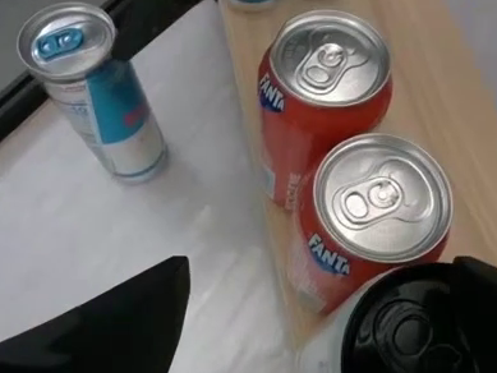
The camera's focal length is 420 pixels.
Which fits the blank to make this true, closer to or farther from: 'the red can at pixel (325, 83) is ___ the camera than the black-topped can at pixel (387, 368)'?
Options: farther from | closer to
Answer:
farther from
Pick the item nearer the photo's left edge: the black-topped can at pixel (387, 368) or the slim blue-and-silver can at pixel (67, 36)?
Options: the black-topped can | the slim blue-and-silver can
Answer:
the slim blue-and-silver can
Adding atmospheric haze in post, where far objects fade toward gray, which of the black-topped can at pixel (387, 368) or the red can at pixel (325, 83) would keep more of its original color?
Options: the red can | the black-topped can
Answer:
the black-topped can
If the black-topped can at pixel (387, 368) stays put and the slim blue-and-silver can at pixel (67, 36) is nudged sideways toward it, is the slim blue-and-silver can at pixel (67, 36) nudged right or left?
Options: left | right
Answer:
right
